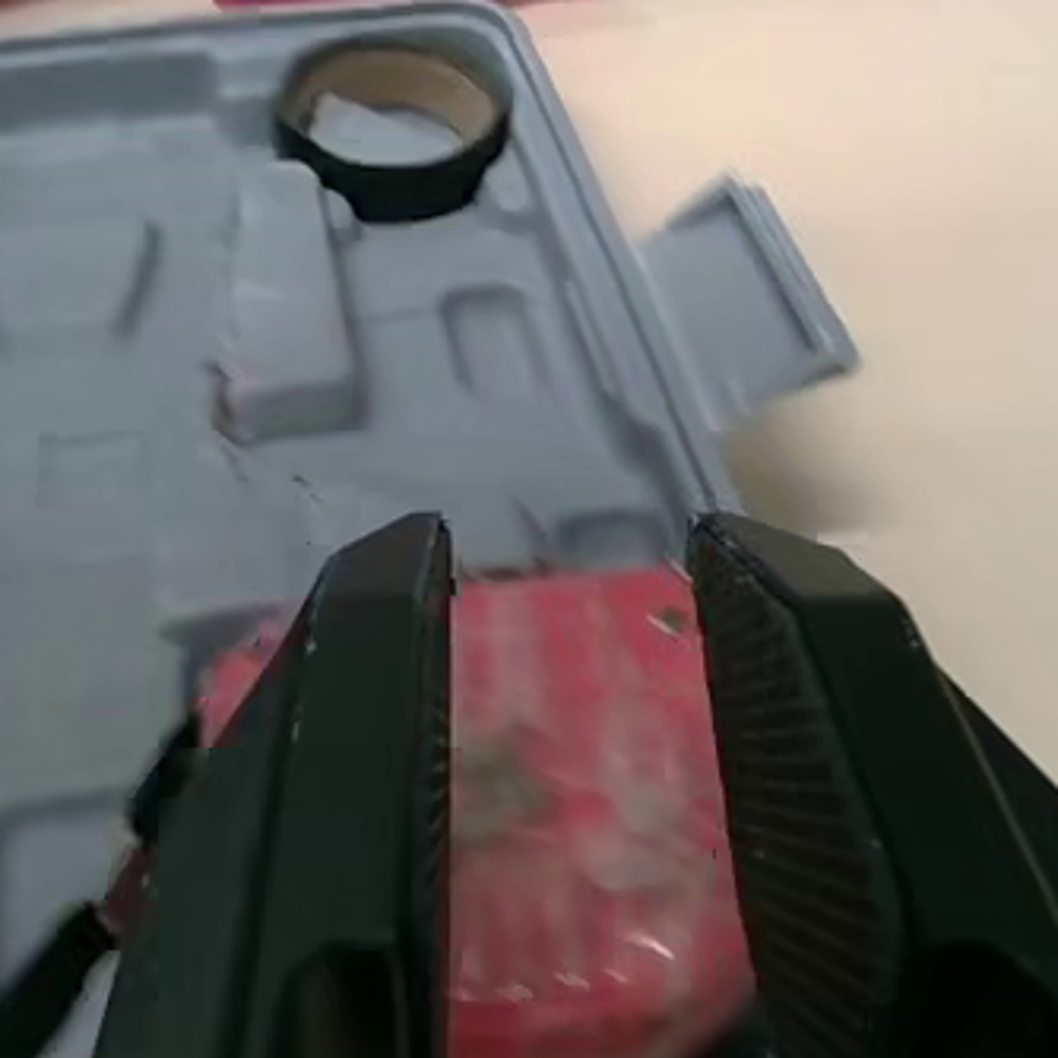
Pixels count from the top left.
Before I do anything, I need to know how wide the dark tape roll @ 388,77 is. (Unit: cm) 4.2 cm
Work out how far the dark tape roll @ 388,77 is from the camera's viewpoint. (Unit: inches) 9.4 in
